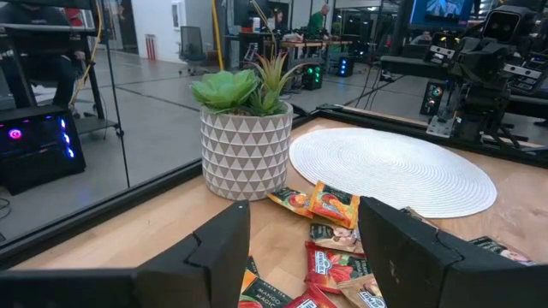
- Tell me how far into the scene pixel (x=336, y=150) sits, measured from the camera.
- roughly 57.9 centimeters
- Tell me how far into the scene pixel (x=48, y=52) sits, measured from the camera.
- roughly 211.3 centimeters
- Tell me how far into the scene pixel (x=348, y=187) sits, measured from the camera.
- roughly 44.5 centimeters
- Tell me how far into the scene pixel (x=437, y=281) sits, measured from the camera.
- roughly 6.1 centimeters
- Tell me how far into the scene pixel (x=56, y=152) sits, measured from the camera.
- roughly 195.2 centimeters
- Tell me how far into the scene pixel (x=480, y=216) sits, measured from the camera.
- roughly 39.2 centimeters
